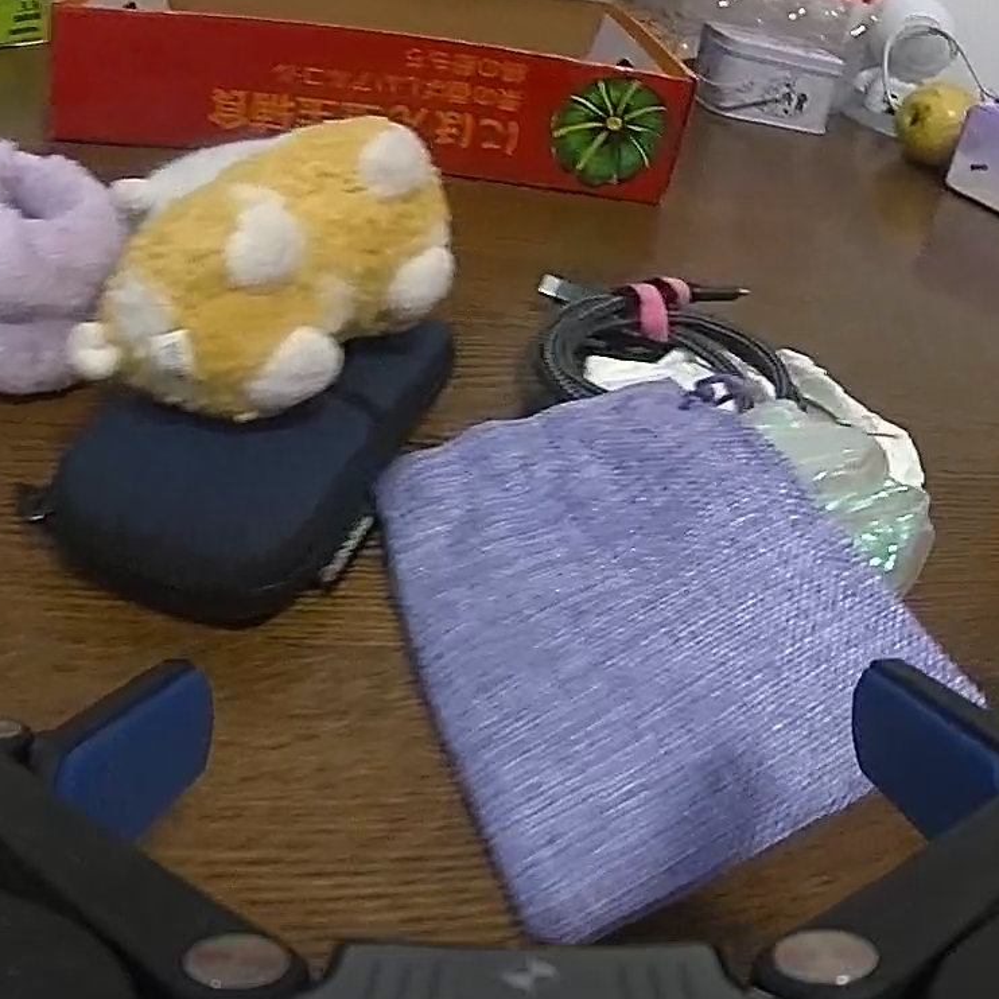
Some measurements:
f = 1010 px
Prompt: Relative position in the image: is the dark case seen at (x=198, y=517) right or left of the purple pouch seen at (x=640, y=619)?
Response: left

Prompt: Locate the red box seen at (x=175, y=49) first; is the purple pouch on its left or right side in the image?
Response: right

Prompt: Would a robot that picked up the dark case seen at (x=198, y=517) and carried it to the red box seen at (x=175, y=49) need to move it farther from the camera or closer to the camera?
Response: farther

